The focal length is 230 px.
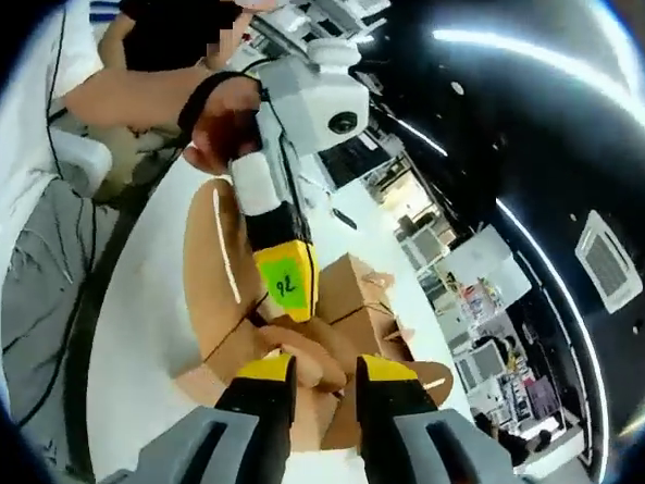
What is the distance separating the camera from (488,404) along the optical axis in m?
1.66

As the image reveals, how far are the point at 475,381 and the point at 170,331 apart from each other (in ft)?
9.05

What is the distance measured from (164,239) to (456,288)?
151.64 inches

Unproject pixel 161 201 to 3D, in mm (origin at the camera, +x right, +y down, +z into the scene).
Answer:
(-199, -51, 230)

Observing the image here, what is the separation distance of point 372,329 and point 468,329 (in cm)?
316.0

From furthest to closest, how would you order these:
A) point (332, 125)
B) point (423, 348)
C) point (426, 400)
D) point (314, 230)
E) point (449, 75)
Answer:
point (449, 75)
point (423, 348)
point (314, 230)
point (332, 125)
point (426, 400)

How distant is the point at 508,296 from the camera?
9.282 ft

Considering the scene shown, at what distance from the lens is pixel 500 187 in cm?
306.8

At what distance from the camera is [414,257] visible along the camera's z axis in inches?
107.91

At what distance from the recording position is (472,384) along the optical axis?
172.3 centimetres

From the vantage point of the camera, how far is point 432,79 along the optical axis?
267.1 centimetres

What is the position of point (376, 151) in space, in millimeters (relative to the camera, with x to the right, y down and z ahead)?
(190, -319, 748)

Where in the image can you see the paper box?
[220,281]

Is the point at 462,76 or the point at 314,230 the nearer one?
the point at 314,230

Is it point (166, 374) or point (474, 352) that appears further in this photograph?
point (474, 352)

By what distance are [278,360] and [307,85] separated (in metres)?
0.15

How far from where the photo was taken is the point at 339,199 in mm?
839

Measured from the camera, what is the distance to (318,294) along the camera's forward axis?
1.171ft
